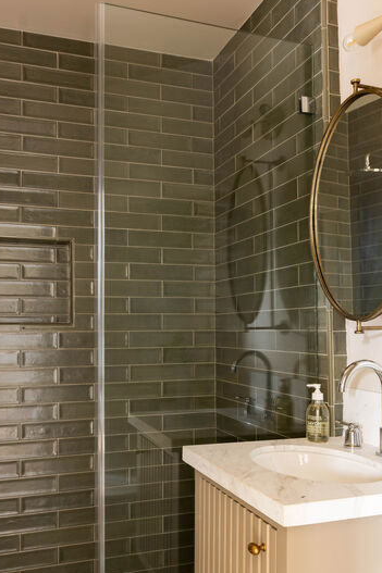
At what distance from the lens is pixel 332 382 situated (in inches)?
72.2

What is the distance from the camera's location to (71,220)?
2631 millimetres

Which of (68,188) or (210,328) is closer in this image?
(210,328)

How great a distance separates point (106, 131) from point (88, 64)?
46.4 inches

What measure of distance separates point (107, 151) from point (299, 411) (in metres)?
1.06

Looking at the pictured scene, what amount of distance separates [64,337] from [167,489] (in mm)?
1115

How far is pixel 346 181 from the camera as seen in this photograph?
5.91ft

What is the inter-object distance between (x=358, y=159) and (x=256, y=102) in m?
0.41

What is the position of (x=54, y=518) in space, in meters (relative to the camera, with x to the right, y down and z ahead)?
(-0.65, 1.11, 2.50)

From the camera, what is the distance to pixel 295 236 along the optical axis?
1.89m

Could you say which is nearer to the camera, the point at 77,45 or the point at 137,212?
the point at 137,212

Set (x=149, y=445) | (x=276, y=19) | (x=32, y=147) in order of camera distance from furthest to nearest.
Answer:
(x=32, y=147) > (x=276, y=19) > (x=149, y=445)

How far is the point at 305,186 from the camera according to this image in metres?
1.92

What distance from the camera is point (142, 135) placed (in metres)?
1.75

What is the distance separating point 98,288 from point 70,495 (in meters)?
1.31

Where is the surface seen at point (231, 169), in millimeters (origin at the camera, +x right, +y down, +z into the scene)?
(134, -390, 1838)

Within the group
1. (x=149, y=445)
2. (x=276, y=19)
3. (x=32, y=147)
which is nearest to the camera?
(x=149, y=445)

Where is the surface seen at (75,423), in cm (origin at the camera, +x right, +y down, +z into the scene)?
(-56, 66, 255)

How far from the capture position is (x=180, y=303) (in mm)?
1744

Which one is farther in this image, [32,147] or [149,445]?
[32,147]

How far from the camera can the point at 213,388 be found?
69.1 inches

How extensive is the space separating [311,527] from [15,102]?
2.29 metres

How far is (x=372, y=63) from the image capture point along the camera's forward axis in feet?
5.84
